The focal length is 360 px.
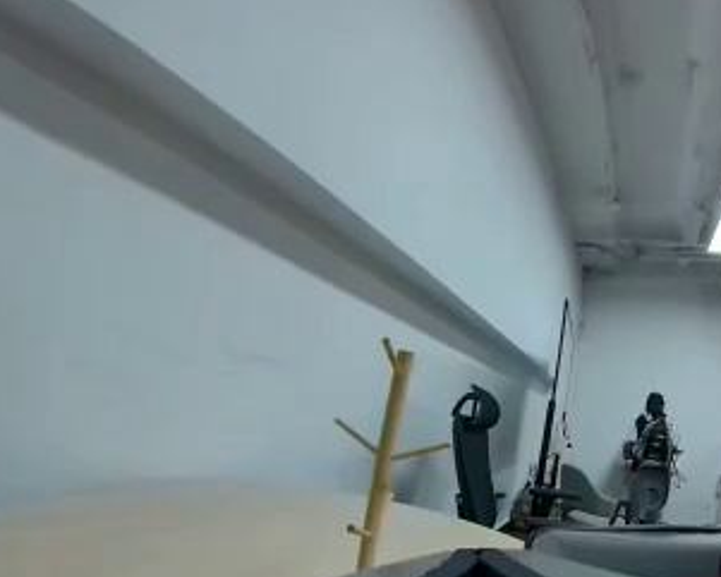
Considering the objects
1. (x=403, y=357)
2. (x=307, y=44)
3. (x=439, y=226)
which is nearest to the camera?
(x=403, y=357)

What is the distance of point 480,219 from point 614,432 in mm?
3151

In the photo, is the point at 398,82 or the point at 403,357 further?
the point at 398,82

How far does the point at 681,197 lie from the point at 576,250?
4.327 feet

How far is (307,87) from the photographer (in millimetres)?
892

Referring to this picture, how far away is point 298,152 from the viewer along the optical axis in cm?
88.1

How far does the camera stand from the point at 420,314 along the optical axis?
1.55m

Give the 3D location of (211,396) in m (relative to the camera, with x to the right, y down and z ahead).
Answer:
(-0.368, 0.246, 0.873)

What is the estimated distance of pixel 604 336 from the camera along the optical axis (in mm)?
3504

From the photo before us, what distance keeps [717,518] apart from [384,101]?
451.9 centimetres

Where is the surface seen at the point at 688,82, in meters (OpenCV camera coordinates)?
(1.993, -1.532, 1.669)

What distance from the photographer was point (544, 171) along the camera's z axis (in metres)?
2.51

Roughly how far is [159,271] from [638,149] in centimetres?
320.9

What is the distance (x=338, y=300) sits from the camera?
1.20 metres

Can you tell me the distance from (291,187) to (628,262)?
415.8 cm

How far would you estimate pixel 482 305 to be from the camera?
1.65 metres

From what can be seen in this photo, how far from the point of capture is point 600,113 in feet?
6.69

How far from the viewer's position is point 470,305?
1.55m

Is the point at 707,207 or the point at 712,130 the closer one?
the point at 712,130

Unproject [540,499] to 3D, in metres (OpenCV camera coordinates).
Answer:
(0.775, 0.956, 1.311)

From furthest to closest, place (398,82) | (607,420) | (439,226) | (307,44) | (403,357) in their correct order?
1. (607,420)
2. (439,226)
3. (398,82)
4. (307,44)
5. (403,357)

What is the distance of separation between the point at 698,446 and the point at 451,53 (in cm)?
413.8

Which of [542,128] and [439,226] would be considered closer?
[439,226]
